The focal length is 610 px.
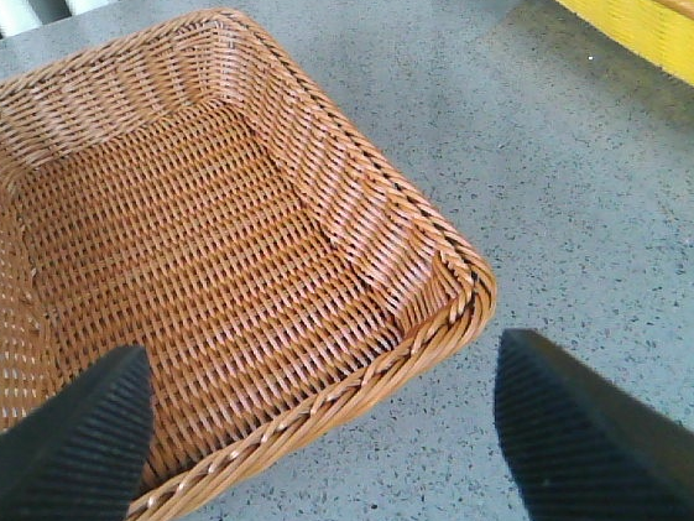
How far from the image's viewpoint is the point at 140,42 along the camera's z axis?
1.436 feet

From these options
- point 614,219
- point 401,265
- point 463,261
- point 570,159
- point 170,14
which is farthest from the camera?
point 170,14

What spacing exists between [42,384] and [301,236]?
0.525 feet

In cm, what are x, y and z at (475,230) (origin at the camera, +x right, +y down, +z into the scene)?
(8.0, -1.9, 37.7)

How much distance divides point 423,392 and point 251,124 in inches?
9.30

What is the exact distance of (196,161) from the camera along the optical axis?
42.5cm

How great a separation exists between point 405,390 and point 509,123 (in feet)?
0.726

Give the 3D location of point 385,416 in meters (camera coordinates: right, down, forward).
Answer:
(0.019, 0.078, 0.311)

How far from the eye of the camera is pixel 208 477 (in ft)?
0.763

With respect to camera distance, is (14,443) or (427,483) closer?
(14,443)

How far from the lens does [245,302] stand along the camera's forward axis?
0.347m

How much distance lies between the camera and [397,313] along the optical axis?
32.8 cm

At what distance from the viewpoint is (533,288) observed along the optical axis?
347mm

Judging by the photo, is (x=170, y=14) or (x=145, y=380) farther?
(x=170, y=14)

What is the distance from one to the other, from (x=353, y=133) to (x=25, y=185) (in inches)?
9.70

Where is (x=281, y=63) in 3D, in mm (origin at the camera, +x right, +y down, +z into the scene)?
(-44, -132, 399)

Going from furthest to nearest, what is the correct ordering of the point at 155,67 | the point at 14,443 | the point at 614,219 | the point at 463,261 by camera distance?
the point at 155,67, the point at 614,219, the point at 463,261, the point at 14,443

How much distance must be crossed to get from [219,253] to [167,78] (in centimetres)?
17.0

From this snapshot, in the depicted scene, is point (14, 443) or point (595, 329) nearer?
point (14, 443)

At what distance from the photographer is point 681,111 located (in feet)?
1.378

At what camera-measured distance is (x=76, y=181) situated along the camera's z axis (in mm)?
425

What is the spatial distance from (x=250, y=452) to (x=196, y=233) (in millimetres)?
182

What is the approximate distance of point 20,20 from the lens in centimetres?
60.6
